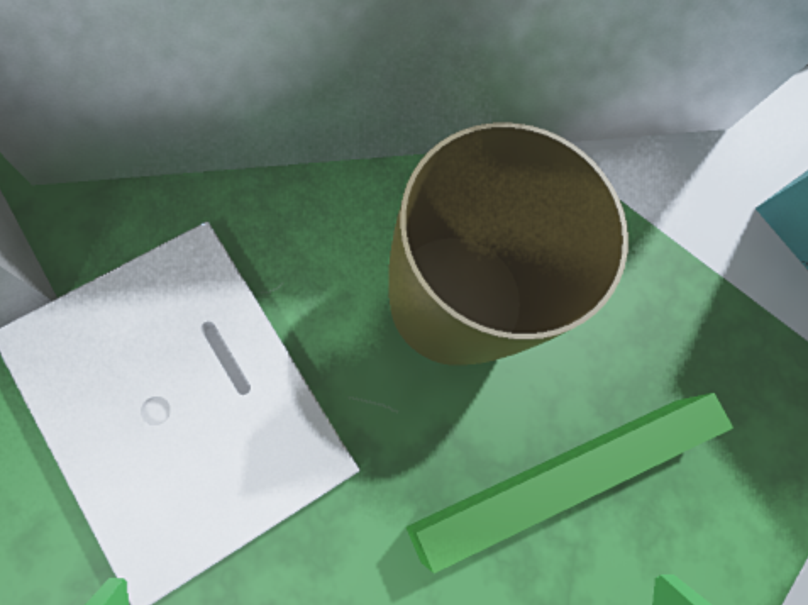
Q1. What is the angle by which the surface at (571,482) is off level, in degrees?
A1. 0 deg.

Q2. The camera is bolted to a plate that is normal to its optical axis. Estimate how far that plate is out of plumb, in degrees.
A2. 70 deg.

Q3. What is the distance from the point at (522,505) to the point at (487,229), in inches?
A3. 3 in.

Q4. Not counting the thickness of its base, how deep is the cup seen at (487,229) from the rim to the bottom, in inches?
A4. 2 in.

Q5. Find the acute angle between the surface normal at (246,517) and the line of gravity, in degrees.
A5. 0 deg.

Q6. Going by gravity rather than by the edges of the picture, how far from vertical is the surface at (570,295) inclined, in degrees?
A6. 4 deg.

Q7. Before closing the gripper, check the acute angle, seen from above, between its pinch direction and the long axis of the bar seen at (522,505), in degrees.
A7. 23 deg.

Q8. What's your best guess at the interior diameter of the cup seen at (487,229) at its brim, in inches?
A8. 2 in.

